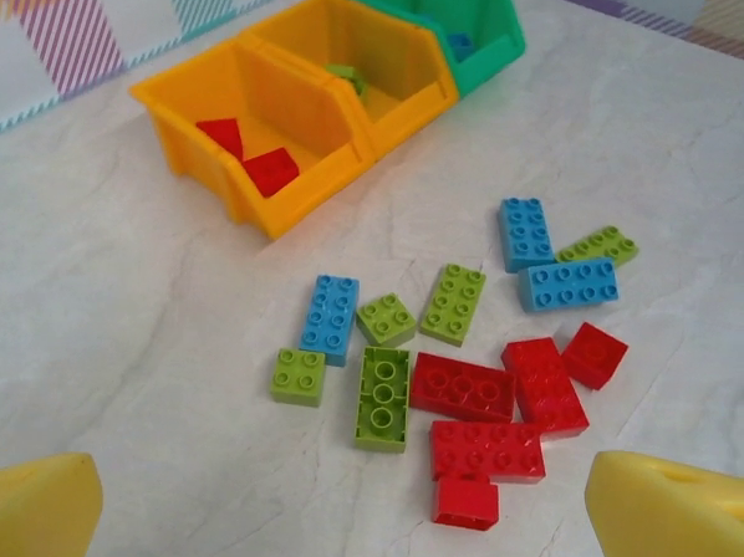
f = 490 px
With x set to the small lime square brick at (297, 382)'s center column, would img[:, :x] contain the small red lego at (592, 354)'s center? -> no
Which edge of the image, right or left, should be trimmed inward to remove the small lime square brick at (297, 382) while keeping the small red lego at (592, 354)? -> left
